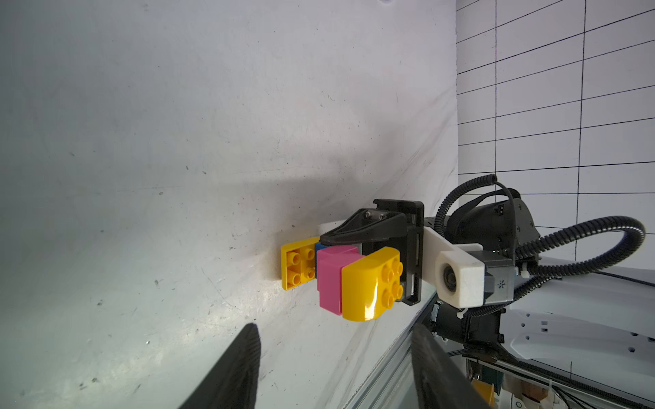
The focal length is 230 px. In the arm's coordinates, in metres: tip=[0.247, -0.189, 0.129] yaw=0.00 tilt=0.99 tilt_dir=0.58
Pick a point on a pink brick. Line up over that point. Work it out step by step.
Pink brick: at (335, 257)
Spot straight below the gripper: (217, 281)
Error right in the image: about 0.056 m
Error up in the image: about 0.015 m
Image right, in the arm's axes = (cos(yaw), sin(yaw)) = (cos(0.00), sin(0.00)) = (1.000, 0.000)
Image up, in the arm's axes = (-sin(yaw), cos(yaw)) = (0.000, 1.000)
Move = error right * image right + error up * image up = 0.056 * (1.000, 0.000) + 0.015 * (0.000, 1.000) = (0.056, 0.015) m
Goal = tip + move = (0.247, -0.189) + (0.056, 0.015) = (0.303, -0.174) m
Distance to move = sqrt(0.056^2 + 0.015^2) = 0.058 m
Already lined up (within 0.02 m)? 0.058 >= 0.02, so no
